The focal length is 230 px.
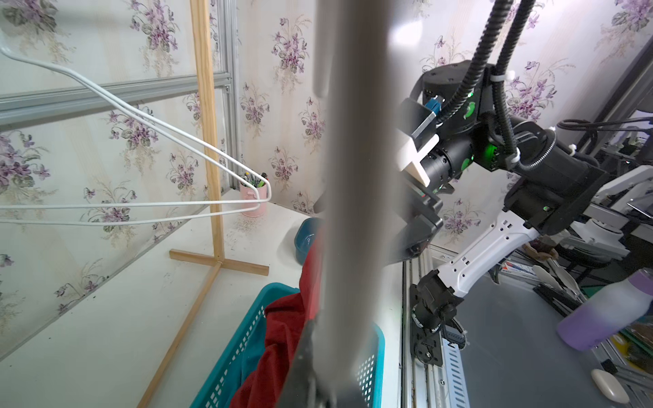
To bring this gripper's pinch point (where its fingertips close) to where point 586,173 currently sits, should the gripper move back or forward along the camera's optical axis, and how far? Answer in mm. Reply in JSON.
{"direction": "forward", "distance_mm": 261}

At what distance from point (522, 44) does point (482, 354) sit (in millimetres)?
707

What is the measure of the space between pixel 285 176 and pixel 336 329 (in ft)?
2.896

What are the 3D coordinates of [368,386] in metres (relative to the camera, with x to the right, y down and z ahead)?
(0.079, 0.301, 0.396)

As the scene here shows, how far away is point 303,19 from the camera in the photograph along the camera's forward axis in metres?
0.657

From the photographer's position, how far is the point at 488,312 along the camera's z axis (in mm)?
658

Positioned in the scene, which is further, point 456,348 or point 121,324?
point 456,348

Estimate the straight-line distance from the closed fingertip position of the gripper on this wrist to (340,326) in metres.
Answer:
0.038

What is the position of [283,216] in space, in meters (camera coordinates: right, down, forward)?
(-0.146, 0.052, 0.850)

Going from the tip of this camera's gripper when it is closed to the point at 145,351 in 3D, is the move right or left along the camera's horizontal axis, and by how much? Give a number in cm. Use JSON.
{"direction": "left", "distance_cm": 34.9}

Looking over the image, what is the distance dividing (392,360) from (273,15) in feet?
3.004

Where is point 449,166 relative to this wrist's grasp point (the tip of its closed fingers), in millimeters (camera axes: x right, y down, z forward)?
(152, -89, 178)

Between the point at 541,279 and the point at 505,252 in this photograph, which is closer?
the point at 505,252

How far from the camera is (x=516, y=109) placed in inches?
23.79

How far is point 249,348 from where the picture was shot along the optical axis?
418 millimetres

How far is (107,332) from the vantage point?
0.466m

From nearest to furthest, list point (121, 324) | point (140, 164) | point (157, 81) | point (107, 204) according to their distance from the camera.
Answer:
point (121, 324) < point (107, 204) < point (157, 81) < point (140, 164)

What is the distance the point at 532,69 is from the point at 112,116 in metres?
0.992

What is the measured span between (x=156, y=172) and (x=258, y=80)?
416mm

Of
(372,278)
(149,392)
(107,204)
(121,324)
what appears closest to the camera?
(372,278)

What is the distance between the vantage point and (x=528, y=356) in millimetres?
573

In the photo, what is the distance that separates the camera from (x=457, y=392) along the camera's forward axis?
1.588 ft

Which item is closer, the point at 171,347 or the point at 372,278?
the point at 372,278

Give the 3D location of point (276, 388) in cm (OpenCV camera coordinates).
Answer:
(-5.7, 21.6, 28.2)

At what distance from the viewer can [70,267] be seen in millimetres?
501

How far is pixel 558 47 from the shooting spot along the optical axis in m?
0.529

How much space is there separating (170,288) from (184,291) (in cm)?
3.5
